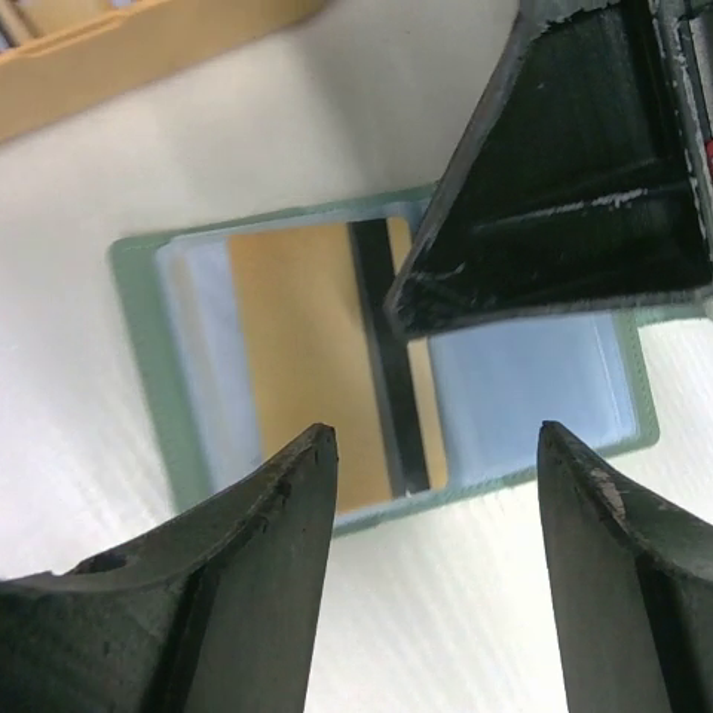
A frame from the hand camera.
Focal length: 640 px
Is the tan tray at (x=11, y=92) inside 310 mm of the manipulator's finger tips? Yes
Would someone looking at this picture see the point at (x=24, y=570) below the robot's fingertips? Yes
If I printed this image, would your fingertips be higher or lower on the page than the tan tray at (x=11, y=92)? Lower
